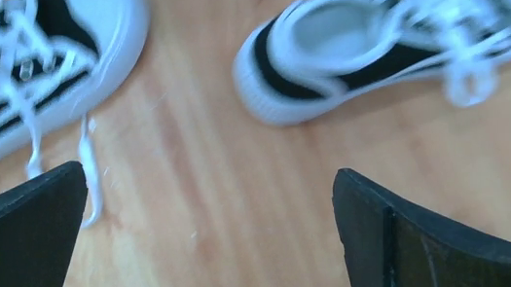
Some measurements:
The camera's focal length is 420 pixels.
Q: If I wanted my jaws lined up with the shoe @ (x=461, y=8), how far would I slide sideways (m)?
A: right by 0.162
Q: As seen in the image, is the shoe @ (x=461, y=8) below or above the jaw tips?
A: above
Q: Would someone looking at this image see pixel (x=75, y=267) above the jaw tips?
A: no
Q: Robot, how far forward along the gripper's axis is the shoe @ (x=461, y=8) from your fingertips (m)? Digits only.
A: 0.152
